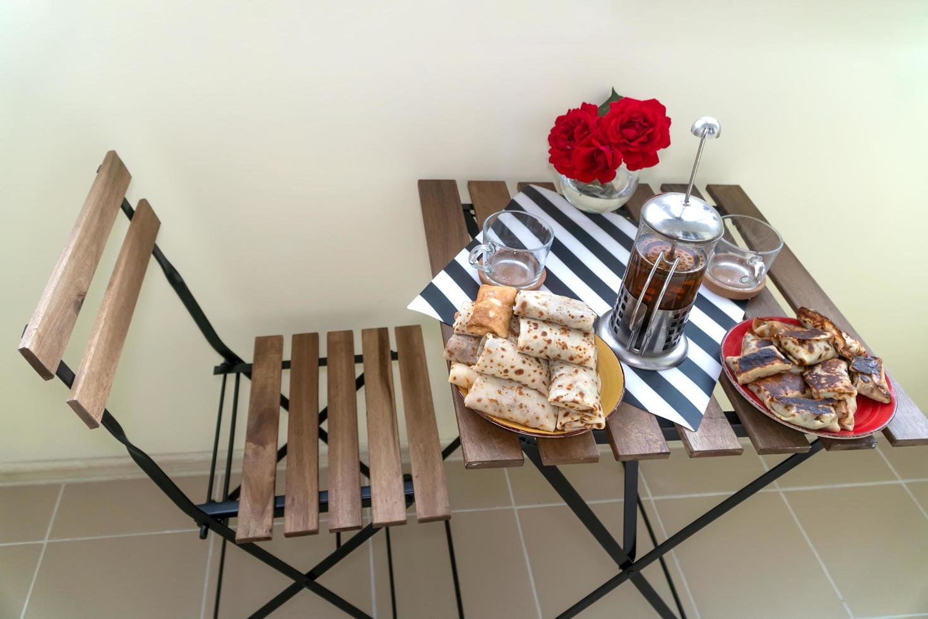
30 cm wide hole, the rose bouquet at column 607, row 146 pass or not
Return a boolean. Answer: True
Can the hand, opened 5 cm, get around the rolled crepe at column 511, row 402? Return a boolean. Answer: True
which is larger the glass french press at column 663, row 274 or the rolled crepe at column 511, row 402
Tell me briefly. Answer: The glass french press.
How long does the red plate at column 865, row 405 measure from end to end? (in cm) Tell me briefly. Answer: About 18.8 cm.
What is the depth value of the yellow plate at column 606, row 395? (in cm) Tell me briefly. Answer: 88.4 cm or so.
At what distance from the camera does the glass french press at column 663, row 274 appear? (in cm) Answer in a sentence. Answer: I'd say 87.5 cm.
